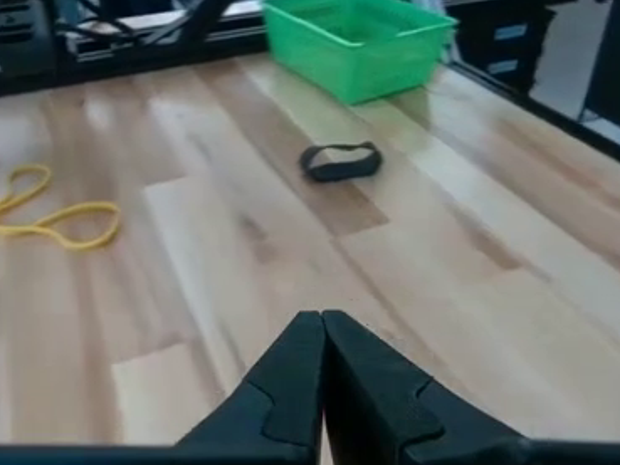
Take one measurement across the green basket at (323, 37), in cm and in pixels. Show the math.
Real size ≈ 16.1 cm
Edge pixels: (265, 15), (432, 71)
Size in the image = √((432 - 265)² + (71 - 15)²) = 176 px
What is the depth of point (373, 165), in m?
0.37
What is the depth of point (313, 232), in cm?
32.4
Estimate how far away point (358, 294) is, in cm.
28.2
